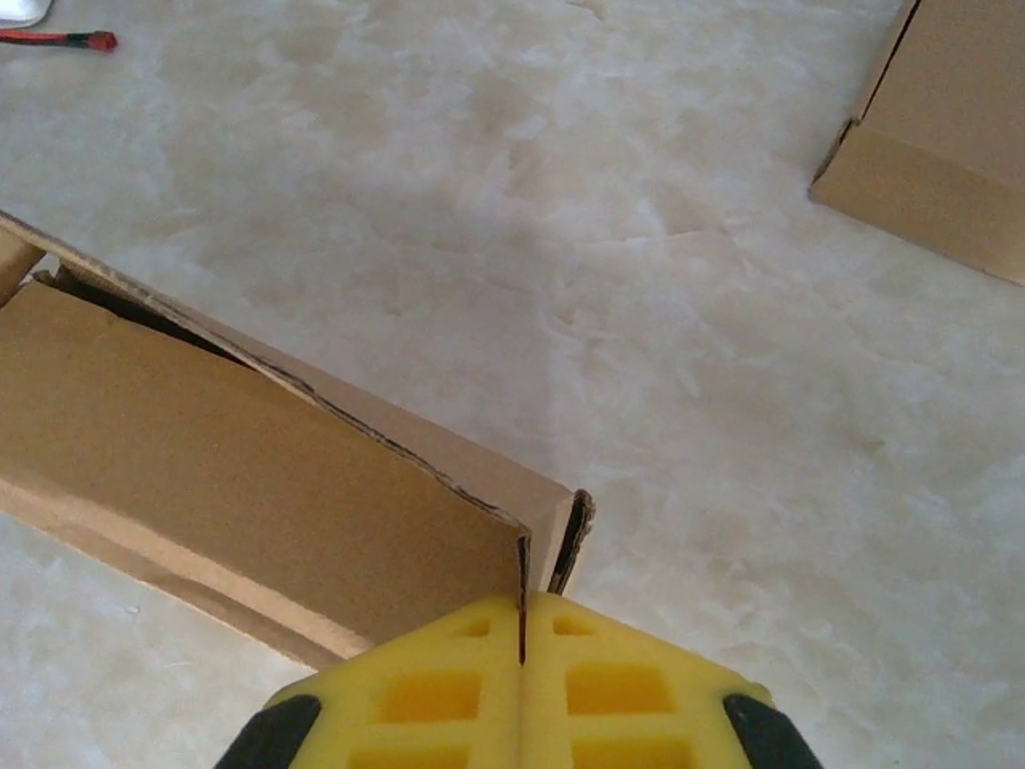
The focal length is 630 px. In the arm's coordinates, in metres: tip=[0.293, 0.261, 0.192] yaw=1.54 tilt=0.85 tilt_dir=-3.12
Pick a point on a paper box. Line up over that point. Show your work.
Paper box: pixel (242, 467)
Going straight down, the gripper lands at: (540, 648)
Offset right in the picture ≈ -0.059 m
Offset up in the picture ≈ 0.033 m
Picture right, in the arm's axes = (cos(yaw), sin(yaw)) = (cos(1.54), sin(1.54)) = (0.031, 1.000)
Picture up, in the arm's axes = (-sin(yaw), cos(yaw)) = (-1.000, 0.031)
Move = offset right · picture right + offset up · picture up = -0.059 · (0.031, 1.000) + 0.033 · (-1.000, 0.031) = (-0.035, -0.058) m
New position = tip + move = (0.293, 0.261) + (-0.035, -0.058) = (0.258, 0.203) m
Length of the move = √((-0.035)² + (-0.058)²) = 0.068 m
Lined up before the move (within 0.02 m)? 0.068 ≥ 0.02, so no
